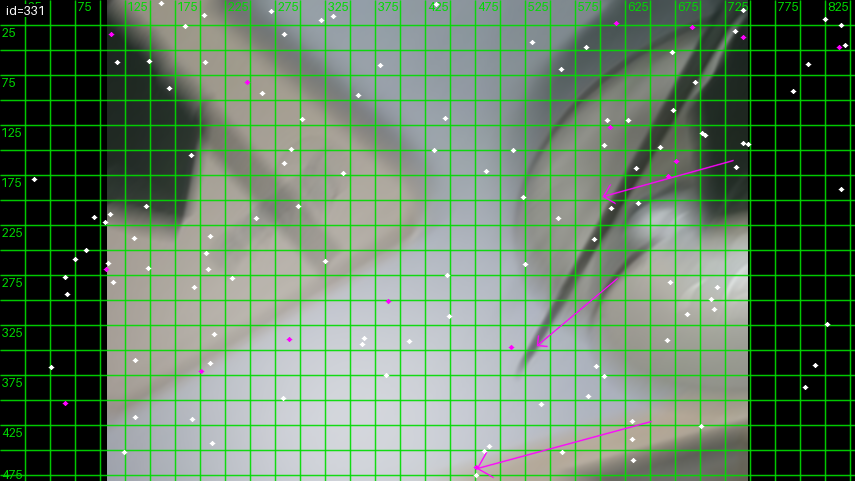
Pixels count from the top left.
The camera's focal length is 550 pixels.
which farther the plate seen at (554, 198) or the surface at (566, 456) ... the surface at (566, 456)
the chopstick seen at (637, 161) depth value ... 7.5 inches
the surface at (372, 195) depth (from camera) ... 10.6 inches
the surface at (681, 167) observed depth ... 7.5 inches
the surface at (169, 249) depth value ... 12.5 inches
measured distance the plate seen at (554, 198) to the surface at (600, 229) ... 1.1 inches
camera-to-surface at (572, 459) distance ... 19.4 inches
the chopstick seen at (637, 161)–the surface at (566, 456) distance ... 14.9 inches
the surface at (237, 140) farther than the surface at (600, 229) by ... 1.6 inches
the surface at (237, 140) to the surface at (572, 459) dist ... 15.8 inches
